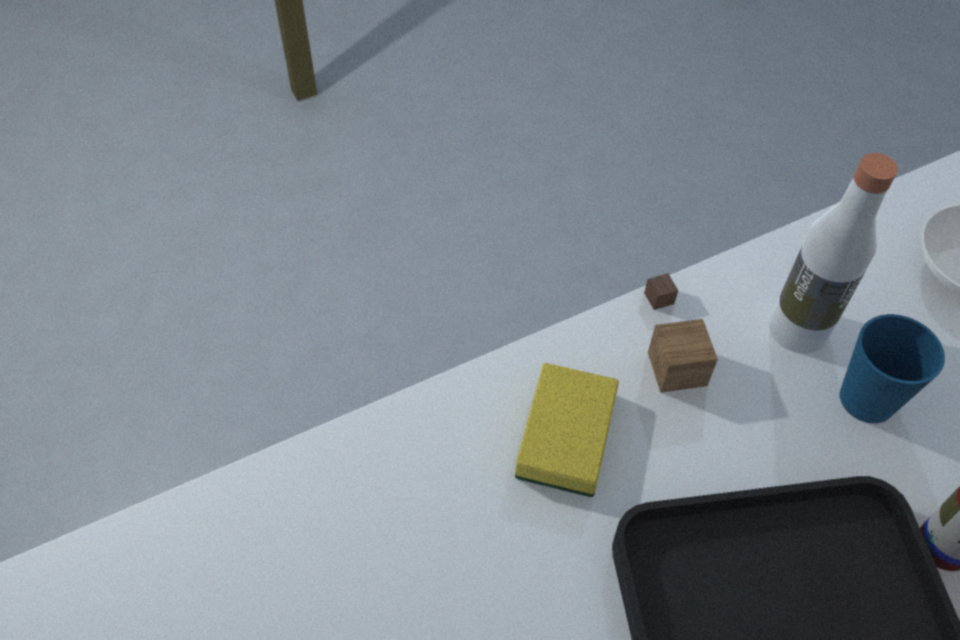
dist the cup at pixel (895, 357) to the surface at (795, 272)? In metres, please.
0.126
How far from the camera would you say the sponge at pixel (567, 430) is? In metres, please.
0.867
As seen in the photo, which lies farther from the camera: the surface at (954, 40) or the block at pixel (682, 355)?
surface at (954, 40)
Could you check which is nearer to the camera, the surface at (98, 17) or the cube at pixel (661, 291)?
cube at pixel (661, 291)
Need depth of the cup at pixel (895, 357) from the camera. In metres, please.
0.904
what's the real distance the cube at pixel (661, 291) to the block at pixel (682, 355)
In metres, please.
0.096
